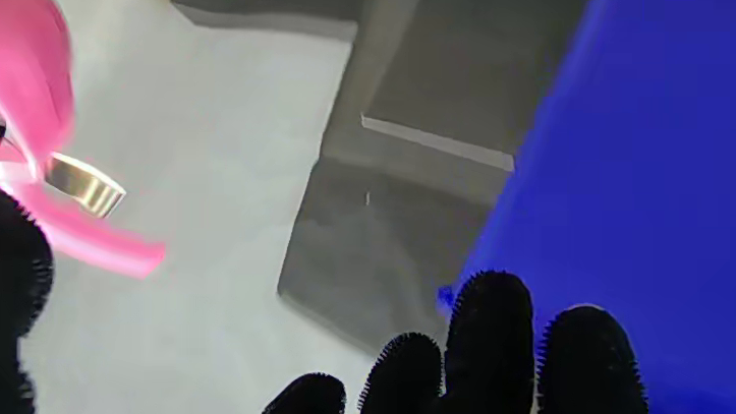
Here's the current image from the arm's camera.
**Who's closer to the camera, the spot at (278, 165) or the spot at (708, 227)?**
the spot at (708, 227)

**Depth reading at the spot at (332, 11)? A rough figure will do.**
65 centimetres

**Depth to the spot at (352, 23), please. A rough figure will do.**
63 centimetres

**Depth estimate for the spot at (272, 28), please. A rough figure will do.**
70 centimetres

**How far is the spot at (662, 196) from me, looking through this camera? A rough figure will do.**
27 centimetres

